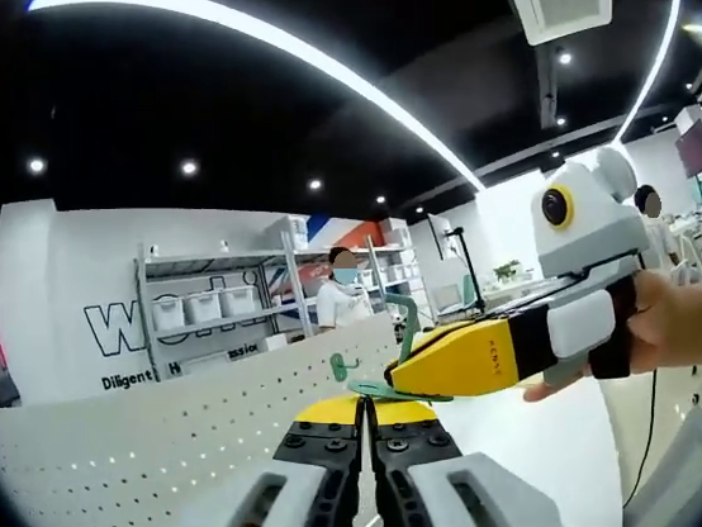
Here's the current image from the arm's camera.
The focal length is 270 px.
Measure how far point (397,107) and point (294,81) are from each other.
Options: 91 centimeters | 431 centimeters | 198 centimeters | 940 centimeters

91 centimeters

Distance from camera: which is greater, point (492,202) or point (397,107)?
Options: point (397,107) | point (492,202)

point (492,202)

For point (465,143) and point (294,81), which is farther from the camera?
Options: point (465,143) | point (294,81)

point (465,143)

camera to point (240,60) distance pls
Options: 260 centimeters | 146 centimeters

146 centimeters

What's the z-distance of point (170,360) from the camera?
Options: 40 centimeters | 68 centimeters | 197 centimeters | 116 centimeters

197 centimeters

How far is point (289,335) from me, looking through this camera?
Options: 292 centimeters | 545 centimeters

292 centimeters

Let me check the distance from point (465,143) to point (492,202).
Options: 220 centimeters | 117 centimeters | 62 centimeters

220 centimeters

Measure point (170,360) to point (289,335), straight line.
Options: 138 centimeters | 274 centimeters

138 centimeters

